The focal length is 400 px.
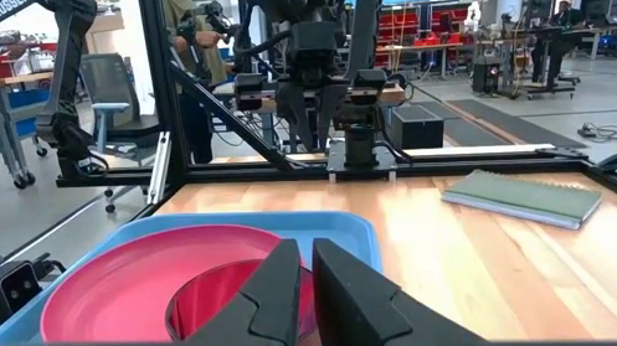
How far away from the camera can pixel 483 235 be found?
50.1 cm

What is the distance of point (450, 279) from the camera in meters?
0.417

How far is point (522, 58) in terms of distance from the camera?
471.8cm

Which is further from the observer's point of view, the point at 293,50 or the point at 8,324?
the point at 293,50

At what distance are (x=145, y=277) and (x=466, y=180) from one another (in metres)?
0.478

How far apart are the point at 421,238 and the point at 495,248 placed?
8.1 cm

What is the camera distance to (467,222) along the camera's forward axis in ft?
1.752

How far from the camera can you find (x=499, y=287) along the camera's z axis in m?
0.401

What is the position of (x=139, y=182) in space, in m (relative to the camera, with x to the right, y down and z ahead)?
(-0.299, 0.017, 0.688)

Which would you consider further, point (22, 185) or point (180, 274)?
point (22, 185)

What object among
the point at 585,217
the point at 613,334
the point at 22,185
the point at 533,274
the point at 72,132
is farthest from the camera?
the point at 22,185

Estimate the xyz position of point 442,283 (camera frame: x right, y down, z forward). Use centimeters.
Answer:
(13.4, 11.1, 41.1)

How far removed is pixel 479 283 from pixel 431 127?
1264mm

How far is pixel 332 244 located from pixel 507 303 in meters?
0.343

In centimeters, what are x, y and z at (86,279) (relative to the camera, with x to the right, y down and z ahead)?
(-23.3, 11.1, 39.7)

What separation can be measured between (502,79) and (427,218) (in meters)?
4.840

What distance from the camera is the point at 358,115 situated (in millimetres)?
630

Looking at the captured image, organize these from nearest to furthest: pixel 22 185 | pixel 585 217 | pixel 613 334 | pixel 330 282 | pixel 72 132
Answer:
pixel 330 282 → pixel 613 334 → pixel 585 217 → pixel 72 132 → pixel 22 185

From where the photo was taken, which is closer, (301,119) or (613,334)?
(613,334)

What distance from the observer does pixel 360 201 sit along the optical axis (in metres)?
0.614

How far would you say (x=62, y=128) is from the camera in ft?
2.148

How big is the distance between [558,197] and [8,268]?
0.662 meters

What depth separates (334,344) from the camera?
8.8 centimetres
